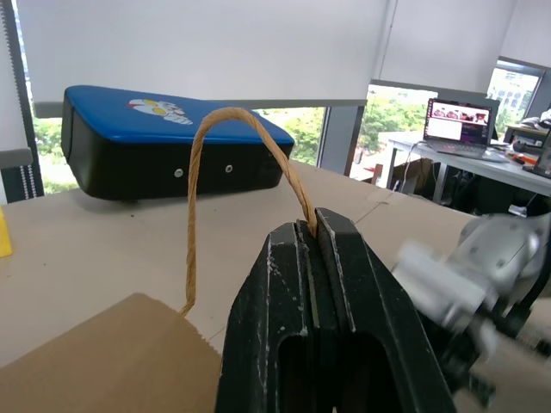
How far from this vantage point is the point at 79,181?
453mm

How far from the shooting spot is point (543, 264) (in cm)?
23.8

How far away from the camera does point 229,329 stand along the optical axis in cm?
6.1

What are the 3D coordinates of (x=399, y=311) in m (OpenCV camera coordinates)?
(0.022, 0.018, 0.060)

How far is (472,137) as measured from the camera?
1376mm

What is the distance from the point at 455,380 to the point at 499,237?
11.2 cm

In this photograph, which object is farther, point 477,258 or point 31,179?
point 31,179

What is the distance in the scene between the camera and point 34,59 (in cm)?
57.4

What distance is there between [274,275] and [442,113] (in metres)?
1.544

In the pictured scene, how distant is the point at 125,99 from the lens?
50.9cm

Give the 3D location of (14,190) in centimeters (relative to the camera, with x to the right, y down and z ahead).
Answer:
(-50.1, -3.2, 64.4)

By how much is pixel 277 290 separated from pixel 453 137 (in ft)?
5.075

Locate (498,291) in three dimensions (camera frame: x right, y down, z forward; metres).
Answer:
(0.150, 0.056, 0.224)

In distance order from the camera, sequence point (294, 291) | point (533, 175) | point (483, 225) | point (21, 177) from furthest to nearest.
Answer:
point (533, 175) > point (21, 177) > point (483, 225) > point (294, 291)

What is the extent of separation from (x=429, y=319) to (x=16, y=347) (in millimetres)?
298

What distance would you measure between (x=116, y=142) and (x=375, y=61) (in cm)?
125.7

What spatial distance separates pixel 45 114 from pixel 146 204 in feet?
0.948

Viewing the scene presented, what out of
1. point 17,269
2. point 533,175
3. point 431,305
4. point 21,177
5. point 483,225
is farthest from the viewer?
point 533,175

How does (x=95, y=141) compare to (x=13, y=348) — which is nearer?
(x=13, y=348)

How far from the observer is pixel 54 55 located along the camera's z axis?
1.952 feet

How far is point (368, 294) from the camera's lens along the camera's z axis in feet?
0.201

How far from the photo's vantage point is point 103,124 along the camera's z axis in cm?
41.4

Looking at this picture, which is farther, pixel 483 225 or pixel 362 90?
pixel 362 90
